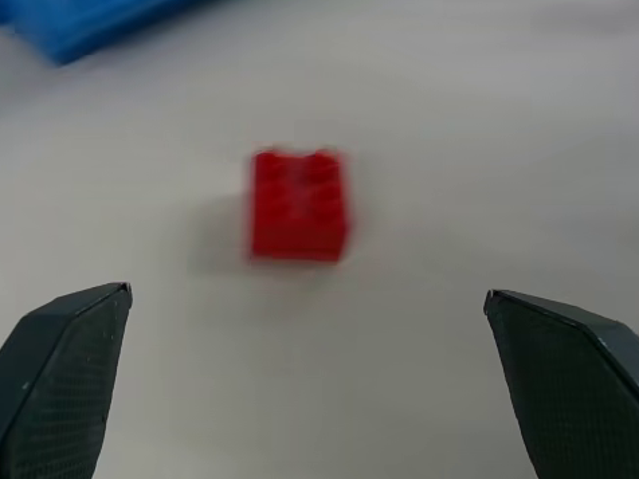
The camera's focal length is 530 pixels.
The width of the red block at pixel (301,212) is 31 mm.
